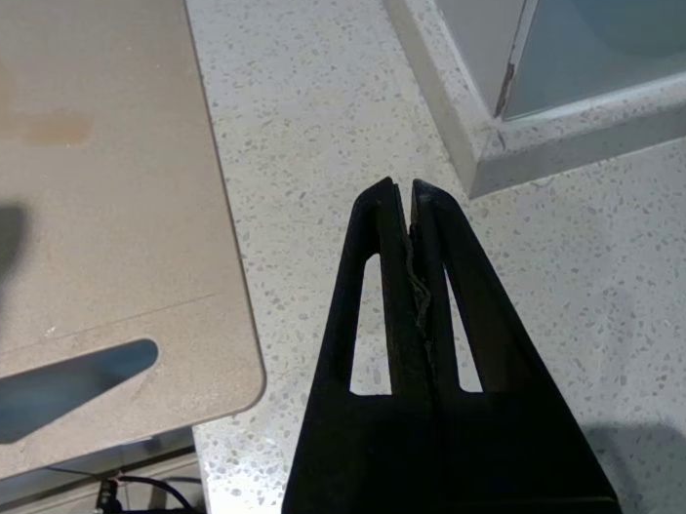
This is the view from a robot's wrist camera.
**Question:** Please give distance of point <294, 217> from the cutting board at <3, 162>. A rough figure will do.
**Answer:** Around 192 millimetres.

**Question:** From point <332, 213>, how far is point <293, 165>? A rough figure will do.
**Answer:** Around 41 millimetres.

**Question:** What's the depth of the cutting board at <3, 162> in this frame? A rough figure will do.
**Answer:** Around 397 millimetres.

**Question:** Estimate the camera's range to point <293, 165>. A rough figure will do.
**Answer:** Around 387 millimetres.

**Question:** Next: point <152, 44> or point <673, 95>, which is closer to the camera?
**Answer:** Point <673, 95>.

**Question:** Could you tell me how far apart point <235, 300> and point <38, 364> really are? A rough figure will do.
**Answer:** Around 112 millimetres.

